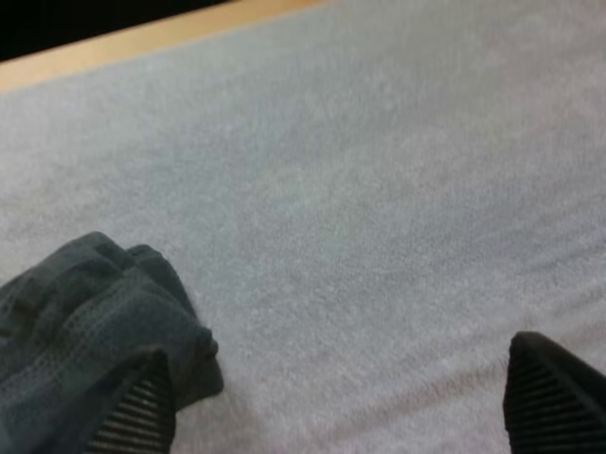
Could you estimate how far the surface at 317,380 is from the camera? Measure in mm. Roughly is fine. Digits only.
=> 457
Could you estimate how far the towel @ 80,326 is from the camera? Measure in mm. Roughly is fine. Digits only.
=> 414
Could you estimate how far the surface at 129,96 is from the camera? Measure in mm. Roughly is fine. Digits only.
=> 653
